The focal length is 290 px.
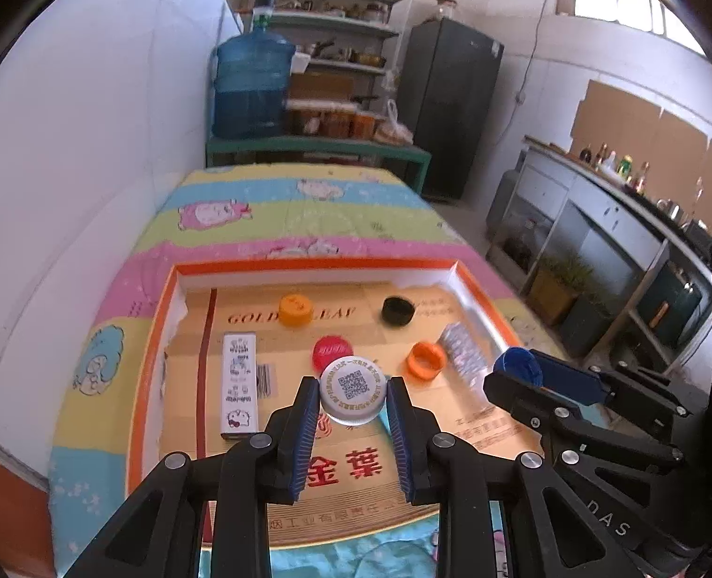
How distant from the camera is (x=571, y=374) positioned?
12.1 cm

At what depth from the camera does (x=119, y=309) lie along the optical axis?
214mm

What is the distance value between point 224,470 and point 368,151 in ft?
3.412

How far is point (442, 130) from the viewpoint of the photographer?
180.9 cm

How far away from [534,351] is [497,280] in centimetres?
25.4

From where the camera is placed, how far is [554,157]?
0.986 meters

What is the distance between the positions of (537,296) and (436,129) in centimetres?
135.0

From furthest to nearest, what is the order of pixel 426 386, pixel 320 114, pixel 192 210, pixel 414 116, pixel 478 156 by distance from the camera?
pixel 478 156
pixel 414 116
pixel 320 114
pixel 192 210
pixel 426 386

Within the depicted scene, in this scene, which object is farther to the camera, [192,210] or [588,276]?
[588,276]

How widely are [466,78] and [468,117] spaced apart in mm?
322

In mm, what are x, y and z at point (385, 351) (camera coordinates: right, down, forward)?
(24, 51, 233)

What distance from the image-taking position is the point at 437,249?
40.5cm

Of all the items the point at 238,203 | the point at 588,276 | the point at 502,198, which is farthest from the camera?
the point at 502,198

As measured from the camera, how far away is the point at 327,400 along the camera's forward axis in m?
0.113

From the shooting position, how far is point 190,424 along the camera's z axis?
0.501 feet

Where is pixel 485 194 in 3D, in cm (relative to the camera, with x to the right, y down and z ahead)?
(104.7, -78.4, 211.3)

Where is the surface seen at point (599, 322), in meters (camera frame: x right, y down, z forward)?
(1.005, 0.114, 0.874)

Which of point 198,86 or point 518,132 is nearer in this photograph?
point 198,86

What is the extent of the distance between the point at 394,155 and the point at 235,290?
0.904 m

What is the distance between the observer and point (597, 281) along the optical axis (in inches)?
41.32

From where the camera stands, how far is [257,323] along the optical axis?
0.768 ft

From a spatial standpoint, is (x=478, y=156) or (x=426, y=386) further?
(x=478, y=156)

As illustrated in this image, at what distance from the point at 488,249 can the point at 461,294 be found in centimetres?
157.5
